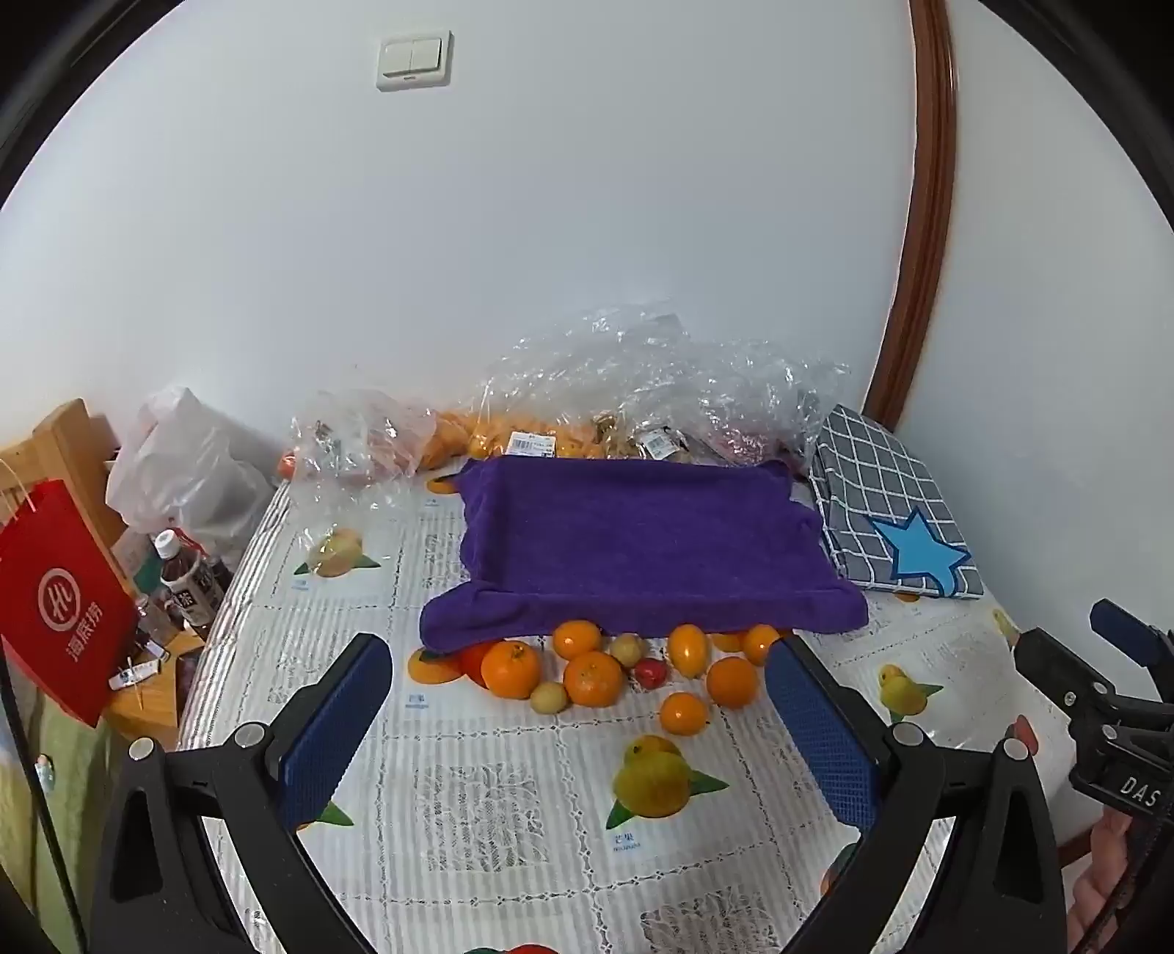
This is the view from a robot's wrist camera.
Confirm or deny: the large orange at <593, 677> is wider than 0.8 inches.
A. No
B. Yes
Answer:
B
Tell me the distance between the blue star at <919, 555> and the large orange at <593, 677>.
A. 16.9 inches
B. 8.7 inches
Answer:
A
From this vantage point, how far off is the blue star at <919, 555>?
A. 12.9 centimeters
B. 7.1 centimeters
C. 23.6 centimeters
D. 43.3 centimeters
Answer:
D
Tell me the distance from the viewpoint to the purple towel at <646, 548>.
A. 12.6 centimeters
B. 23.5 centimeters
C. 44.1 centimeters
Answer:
C
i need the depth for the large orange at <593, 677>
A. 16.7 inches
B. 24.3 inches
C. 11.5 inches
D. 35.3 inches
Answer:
C
